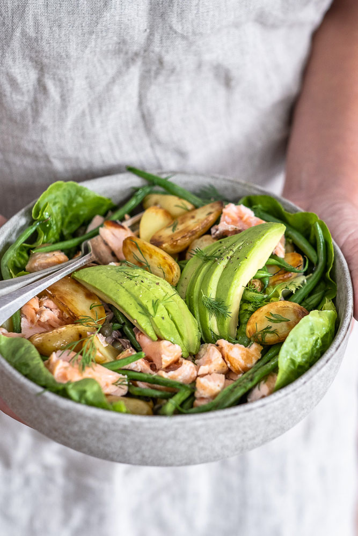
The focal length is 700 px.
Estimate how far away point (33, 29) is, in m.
0.446
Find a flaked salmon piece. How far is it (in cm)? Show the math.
Pixel: (90, 371)
Opposite edges: (46, 359), (127, 387)
Size in the image = √((127 − 46)² + (387 − 359)²) = 86 px
True size ≈ 4.7 cm
Depth = focal length × true size ÷ size in the image = 700 × 4.7 ÷ 86 = 38.3 cm
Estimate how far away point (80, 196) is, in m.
0.505
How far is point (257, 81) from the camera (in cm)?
56.3
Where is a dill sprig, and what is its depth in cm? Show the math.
Pixel: (141, 258)
Opposite edges: (131, 238), (151, 273)
Size in the image = √((151 − 131)² + (273 − 238)²) = 40 px
True size ≈ 2.6 cm
Depth = focal length × true size ÷ size in the image = 700 × 2.6 ÷ 40 = 45.5 cm
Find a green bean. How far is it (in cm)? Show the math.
Pixel: (96, 231)
Opposite edges: (42, 252), (151, 190)
Size in the image = √((151 − 42)² + (252 − 190)²) = 125 px
True size ≈ 9.1 cm
Depth = focal length × true size ÷ size in the image = 700 × 9.1 ÷ 125 = 51.0 cm
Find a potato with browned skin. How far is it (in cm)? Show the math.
Pixel: (187, 228)
Opposite edges: (156, 246), (223, 205)
Size in the image = √((223 − 156)² + (246 − 205)²) = 79 px
True size ≈ 5.3 cm
Depth = focal length × true size ÷ size in the image = 700 × 5.3 ÷ 79 = 47.0 cm
